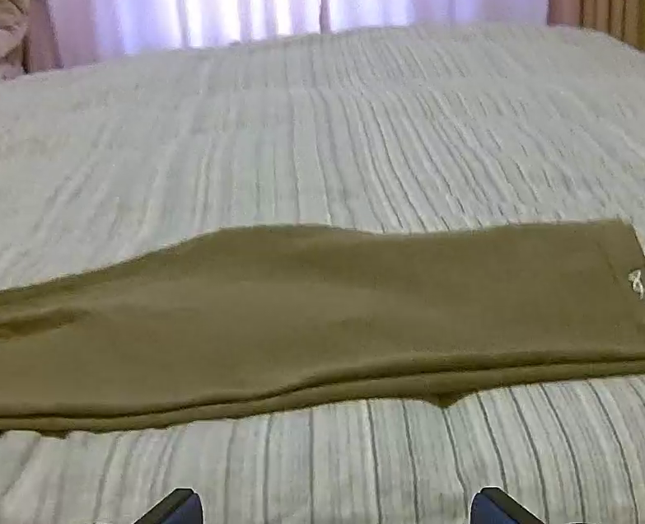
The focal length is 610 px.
nearest pick (the surface at [507, 484], the surface at [617, 50]): The surface at [507, 484].
nearest pick (the surface at [589, 343], the surface at [630, 125]): The surface at [589, 343].
range to the surface at [420, 517]: 10.8in.
depth to the surface at [277, 459]: 12.0in.
the surface at [556, 425] z-depth: 12.2in.
